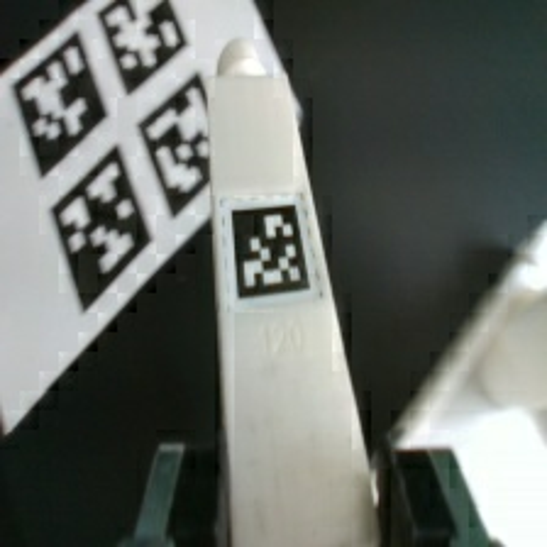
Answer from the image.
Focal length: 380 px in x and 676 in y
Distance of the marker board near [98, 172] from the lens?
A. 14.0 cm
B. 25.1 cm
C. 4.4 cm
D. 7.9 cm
B

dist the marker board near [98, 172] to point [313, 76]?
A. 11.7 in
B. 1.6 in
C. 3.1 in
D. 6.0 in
D

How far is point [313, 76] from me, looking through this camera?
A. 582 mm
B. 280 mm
B

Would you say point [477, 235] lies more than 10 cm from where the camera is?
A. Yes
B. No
A

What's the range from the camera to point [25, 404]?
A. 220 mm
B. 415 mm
A

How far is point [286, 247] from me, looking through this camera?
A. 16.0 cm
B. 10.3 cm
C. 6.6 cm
B

